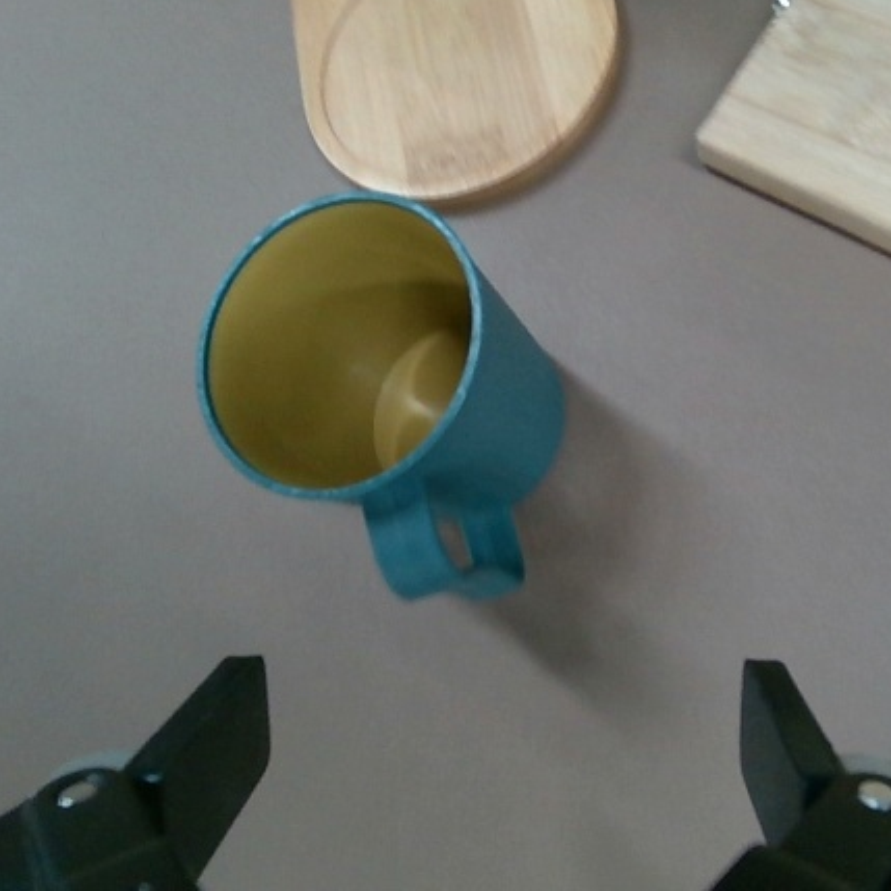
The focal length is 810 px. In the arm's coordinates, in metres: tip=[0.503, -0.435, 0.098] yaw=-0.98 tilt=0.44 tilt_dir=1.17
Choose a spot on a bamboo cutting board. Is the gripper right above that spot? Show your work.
Bamboo cutting board: pixel (453, 13)
Spot straight below the gripper: (605, 676)
Error right in the image ≈ -0.054 m
Error up in the image ≈ 0.265 m
Image right, in the arm's axes = (cos(yaw), sin(yaw)) = (cos(-0.98), sin(-0.98)) = (0.557, -0.830)
Image up, in the arm's axes = (-sin(yaw), cos(yaw)) = (0.830, 0.557)
Move = error right × image right + error up × image up = -0.054 × (0.557, -0.830) + 0.265 × (0.830, 0.557) = (0.190, 0.192) m
New position = tip + move = (0.503, -0.435) + (0.190, 0.192) = (0.693, -0.243) m
Length of the move = √(0.190² + 0.192²) = 0.270 m
Lined up (within 0.02 m)? 0.270 ≥ 0.02, so no
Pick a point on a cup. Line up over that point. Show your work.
Cup: pixel (370, 376)
Spot straight below the gripper: (605, 676)
Error right in the image ≈ -0.078 m
Error up in the image ≈ 0.104 m
Image right, in the arm's axes = (cos(yaw), sin(yaw)) = (cos(-0.98), sin(-0.98)) = (0.557, -0.830)
Image up, in the arm's axes = (-sin(yaw), cos(yaw)) = (0.830, 0.557)
Move = error right × image right + error up × image up = -0.078 × (0.557, -0.830) + 0.104 × (0.830, 0.557) = (0.043, 0.123) m
New position = tip + move = (0.503, -0.435) + (0.043, 0.123) = (0.546, -0.312) m
Length of the move = √(0.043² + 0.123²) = 0.130 m
Lined up already (within 0.02 m)? 0.130 ≥ 0.02, so no
